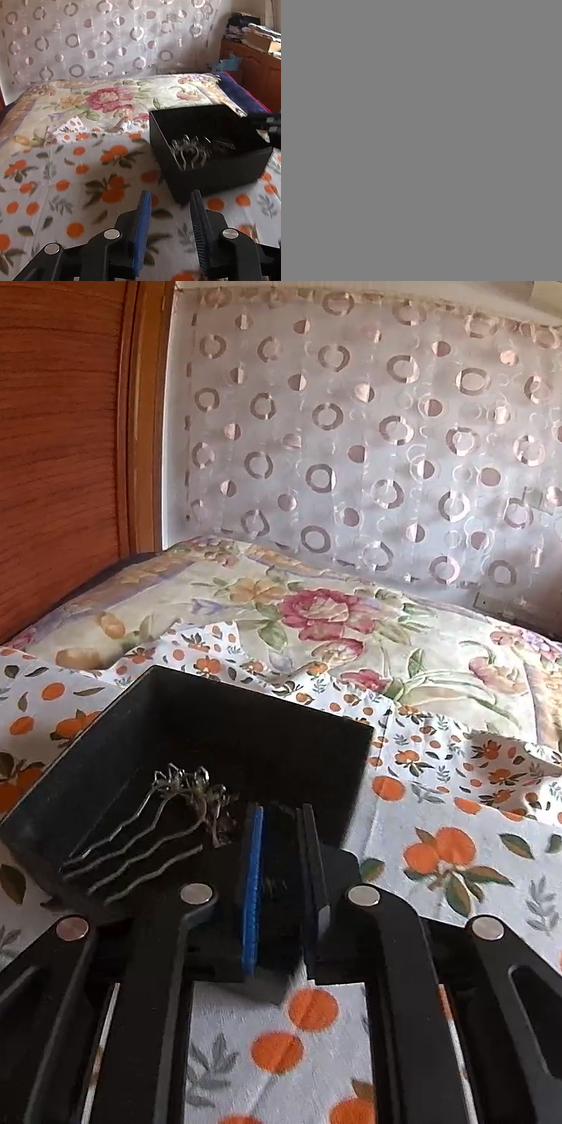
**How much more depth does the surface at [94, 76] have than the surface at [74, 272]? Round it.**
The distance from the camera to the surface at [94, 76] minus the distance to the surface at [74, 272] comes out to 191 cm.

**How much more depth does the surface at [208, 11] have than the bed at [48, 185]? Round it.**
The distance from the camera to the surface at [208, 11] minus the distance to the bed at [48, 185] comes out to 146 cm.

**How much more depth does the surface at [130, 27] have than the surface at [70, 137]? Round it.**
The distance from the camera to the surface at [130, 27] minus the distance to the surface at [70, 137] comes out to 106 cm.

